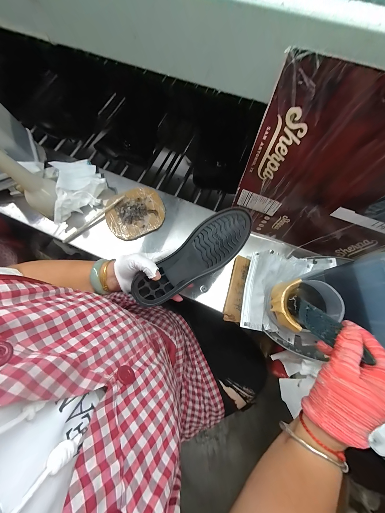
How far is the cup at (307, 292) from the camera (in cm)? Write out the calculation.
Edges: (269, 306), (344, 306)
Real size ~ 13.8 cm
Apparent size = 344 - 269 = 75 px
Focal length ~ 180 px
Depth = focal length * real size / apparent size = 180 * 13.8 / 75 = 33.1 cm
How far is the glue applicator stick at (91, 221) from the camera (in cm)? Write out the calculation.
Edges: (63, 243), (125, 195)
Real size ~ 20.7 cm
Apparent size = sqrt((125 - 63)**2 + (243 - 195)**2) = 78 px
Depth = focal length * real size / apparent size = 180 * 20.7 / 78 = 47.8 cm
